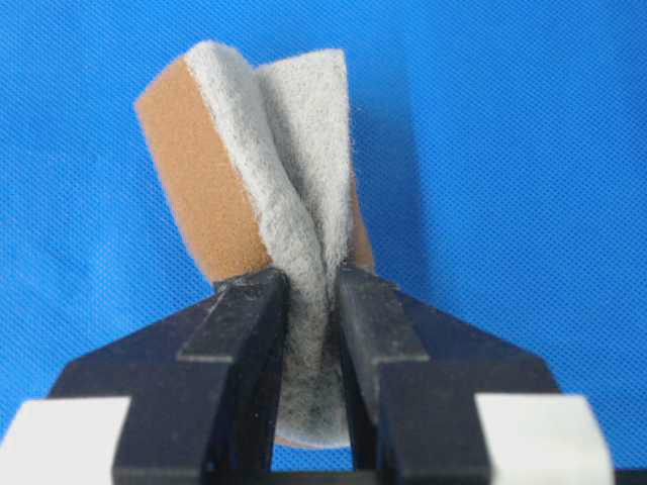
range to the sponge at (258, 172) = 15.5 centimeters.
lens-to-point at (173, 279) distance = 18.7 centimeters.
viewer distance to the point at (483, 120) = 21.0 centimeters.
